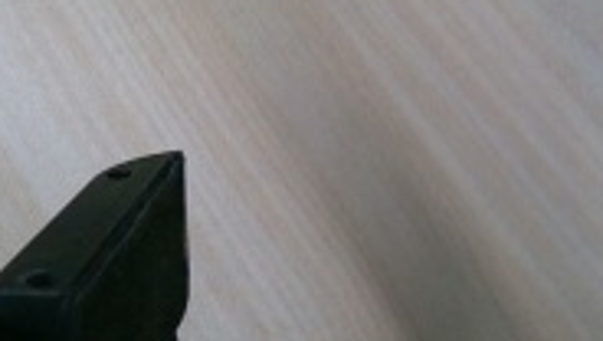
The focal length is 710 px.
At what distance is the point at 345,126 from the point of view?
161 millimetres

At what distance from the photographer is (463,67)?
0.519 ft

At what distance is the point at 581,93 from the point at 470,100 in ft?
0.08

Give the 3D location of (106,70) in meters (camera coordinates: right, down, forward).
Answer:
(-0.044, -0.023, 0.167)

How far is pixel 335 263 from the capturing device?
6.32 inches

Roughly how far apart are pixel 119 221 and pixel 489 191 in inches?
3.88

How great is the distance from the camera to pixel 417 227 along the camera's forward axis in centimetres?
15.9

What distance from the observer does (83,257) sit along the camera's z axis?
0.07 m

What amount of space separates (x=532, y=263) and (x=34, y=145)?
4.59 inches

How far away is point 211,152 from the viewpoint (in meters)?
0.16

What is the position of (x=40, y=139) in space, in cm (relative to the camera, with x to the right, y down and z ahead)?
(-6.0, -0.7, 16.8)

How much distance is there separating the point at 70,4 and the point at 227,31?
0.123 feet

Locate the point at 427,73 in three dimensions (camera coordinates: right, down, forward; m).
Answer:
(0.029, -0.022, 0.159)

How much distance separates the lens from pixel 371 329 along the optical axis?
160 mm

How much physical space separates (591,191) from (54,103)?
0.407ft

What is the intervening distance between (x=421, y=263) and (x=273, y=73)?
0.05 m

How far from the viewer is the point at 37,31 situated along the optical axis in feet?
0.55

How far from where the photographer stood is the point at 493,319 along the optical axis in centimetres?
15.7
